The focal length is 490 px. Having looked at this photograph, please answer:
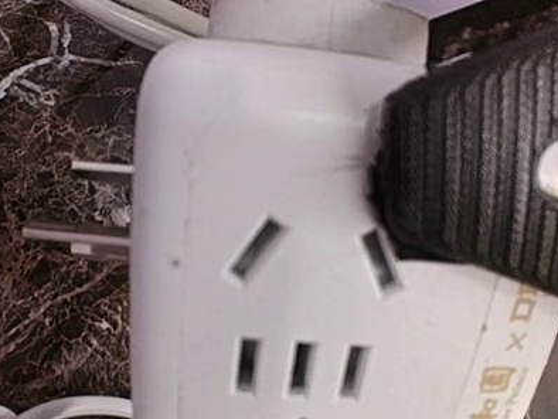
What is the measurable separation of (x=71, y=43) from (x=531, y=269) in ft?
0.81

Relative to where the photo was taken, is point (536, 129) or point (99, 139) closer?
point (536, 129)

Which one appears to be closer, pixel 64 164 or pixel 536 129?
pixel 536 129

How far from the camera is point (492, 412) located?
0.06 meters

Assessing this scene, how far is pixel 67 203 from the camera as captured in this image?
0.649 ft

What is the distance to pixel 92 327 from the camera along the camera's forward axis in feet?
0.60

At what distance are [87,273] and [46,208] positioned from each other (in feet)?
0.11

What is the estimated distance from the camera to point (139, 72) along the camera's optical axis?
0.26 meters

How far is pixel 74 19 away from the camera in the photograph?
23.8 centimetres

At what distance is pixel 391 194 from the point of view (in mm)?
47

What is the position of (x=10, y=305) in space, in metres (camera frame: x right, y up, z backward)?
(-0.103, -0.036, -0.164)

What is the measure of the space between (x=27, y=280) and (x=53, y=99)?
90 millimetres

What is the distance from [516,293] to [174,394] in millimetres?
43

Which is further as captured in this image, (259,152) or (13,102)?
(13,102)

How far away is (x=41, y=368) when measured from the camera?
16.3 cm

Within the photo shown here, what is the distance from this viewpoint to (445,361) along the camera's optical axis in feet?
0.18

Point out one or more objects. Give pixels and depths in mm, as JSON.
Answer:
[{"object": "white cube socket", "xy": [285, 266], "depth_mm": 52}]

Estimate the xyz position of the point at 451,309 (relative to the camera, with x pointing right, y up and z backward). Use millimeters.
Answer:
(20, -11, -54)
